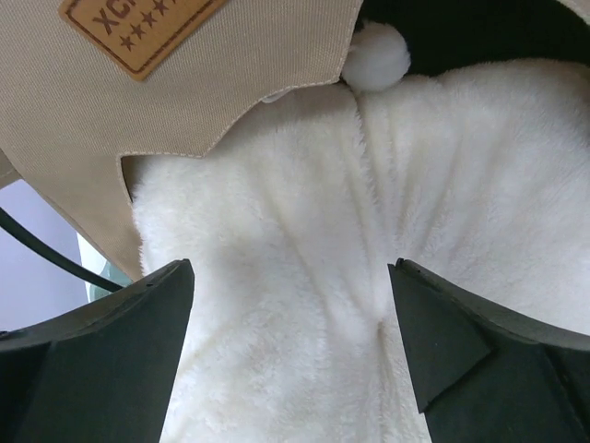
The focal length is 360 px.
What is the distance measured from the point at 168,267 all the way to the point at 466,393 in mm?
100

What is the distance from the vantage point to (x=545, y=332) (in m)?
0.076

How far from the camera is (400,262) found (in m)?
0.143

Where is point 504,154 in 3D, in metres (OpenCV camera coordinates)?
(0.118, -0.041, 0.202)

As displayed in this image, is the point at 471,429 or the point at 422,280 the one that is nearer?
the point at 471,429

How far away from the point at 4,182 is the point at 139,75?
0.287ft

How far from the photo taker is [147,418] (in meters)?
0.103

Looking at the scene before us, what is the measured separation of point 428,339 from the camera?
0.362 feet

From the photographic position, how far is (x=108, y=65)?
0.405 feet

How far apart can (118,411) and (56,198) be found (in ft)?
0.416

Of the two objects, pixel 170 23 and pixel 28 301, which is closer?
pixel 170 23

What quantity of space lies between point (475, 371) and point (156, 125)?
0.132m

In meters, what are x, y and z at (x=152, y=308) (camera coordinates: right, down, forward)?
(-0.042, 0.024, 0.106)

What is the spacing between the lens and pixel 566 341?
0.067m

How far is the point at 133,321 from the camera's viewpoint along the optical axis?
0.094 metres

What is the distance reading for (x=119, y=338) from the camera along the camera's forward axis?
0.086m

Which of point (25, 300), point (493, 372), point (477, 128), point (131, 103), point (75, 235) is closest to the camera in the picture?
point (493, 372)
